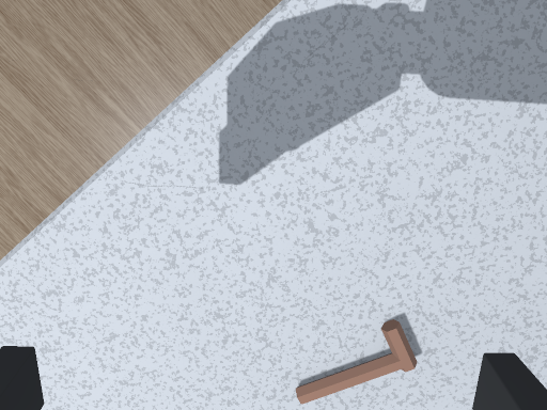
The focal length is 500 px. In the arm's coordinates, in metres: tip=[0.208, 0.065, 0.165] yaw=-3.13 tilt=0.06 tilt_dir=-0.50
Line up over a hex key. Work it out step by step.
Hex key: at (365, 369)
Spot straight below the gripper: (272, 260)
Offset right in the picture ~ 0.038 m
Offset up in the picture ~ -0.041 m
Picture right, in the arm's axes = (cos(yaw), sin(yaw)) = (cos(-3.13), sin(-3.13)) = (-1.000, -0.012)
Picture up, in the arm's axes = (-sin(yaw), cos(yaw)) = (0.012, -1.000)
Move = offset right * picture right + offset up * picture up = 0.038 * (-1.000, -0.012) + (-0.041) * (0.012, -1.000) = (-0.038, 0.041) m
New position = tip + move = (0.208, 0.065) + (-0.038, 0.041) = (0.170, 0.106) m
Distance to move = sqrt((-0.038)**2 + 0.041**2) = 0.056 m
Lined up already (within 0.02 m)? 0.056 >= 0.02, so no
